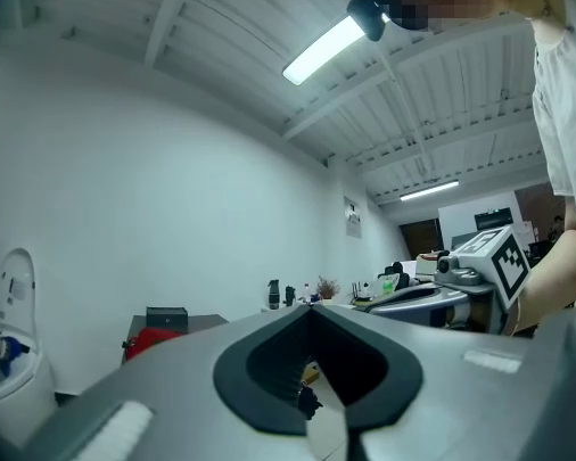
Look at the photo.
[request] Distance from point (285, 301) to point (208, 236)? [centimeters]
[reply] around 89.1cm
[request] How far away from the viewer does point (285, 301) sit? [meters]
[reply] around 1.552m
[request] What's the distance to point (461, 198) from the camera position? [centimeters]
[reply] around 256.7cm
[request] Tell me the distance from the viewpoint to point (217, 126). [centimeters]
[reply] around 140.3cm
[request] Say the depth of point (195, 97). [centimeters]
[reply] around 126.4cm
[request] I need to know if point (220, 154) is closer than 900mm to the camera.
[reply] no
